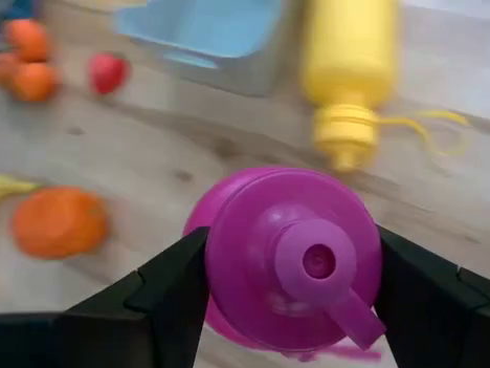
Which is the narrower of the two in the real world, the pink bottle at pixel x=295, y=257 or the orange fruit at pixel x=60, y=218?
A: the orange fruit
B: the pink bottle
=> B
The pink bottle at pixel x=295, y=257 is fixed in place. Closer to the camera or farther from it: which way does the orange fruit at pixel x=60, y=218 have to go to reach it?
A: closer
B: farther
=> A
For the orange fruit at pixel x=60, y=218 to reach the yellow bottle at pixel x=349, y=72, which vertical direction in the image does it need to move?
A: up
B: down
=> A
